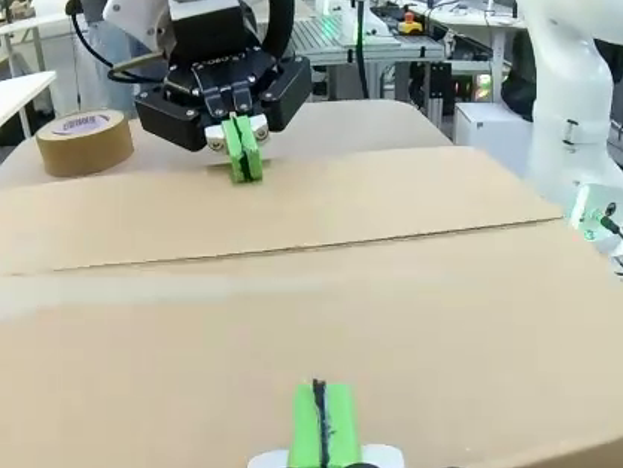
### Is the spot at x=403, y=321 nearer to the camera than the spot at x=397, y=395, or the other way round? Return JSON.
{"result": "spot at x=397, y=395"}

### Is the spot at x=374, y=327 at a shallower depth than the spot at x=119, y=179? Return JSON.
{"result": true}

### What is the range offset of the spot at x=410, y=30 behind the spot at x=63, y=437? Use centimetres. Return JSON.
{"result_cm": 204.7}

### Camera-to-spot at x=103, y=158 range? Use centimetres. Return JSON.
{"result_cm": 62.0}

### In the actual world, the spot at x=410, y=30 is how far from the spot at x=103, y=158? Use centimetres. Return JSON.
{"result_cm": 189.4}

